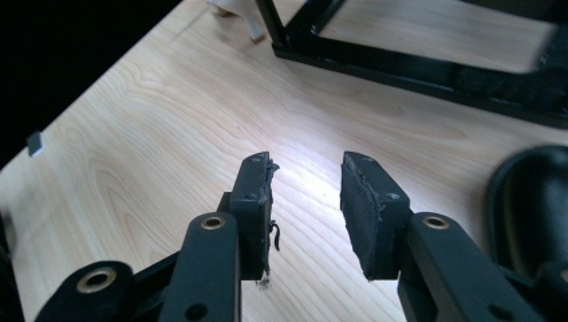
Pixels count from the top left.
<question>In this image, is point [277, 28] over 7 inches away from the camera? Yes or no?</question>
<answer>yes</answer>
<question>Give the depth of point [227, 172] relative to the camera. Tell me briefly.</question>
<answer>Maybe 10.6 inches.</answer>
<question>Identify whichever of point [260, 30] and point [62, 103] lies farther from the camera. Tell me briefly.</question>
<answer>Point [62, 103], it's more distant.</answer>
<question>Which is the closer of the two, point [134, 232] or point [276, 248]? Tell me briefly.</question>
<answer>The nearer one is point [276, 248].</answer>
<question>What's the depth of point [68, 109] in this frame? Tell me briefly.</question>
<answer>The camera is 17.1 inches from point [68, 109].</answer>
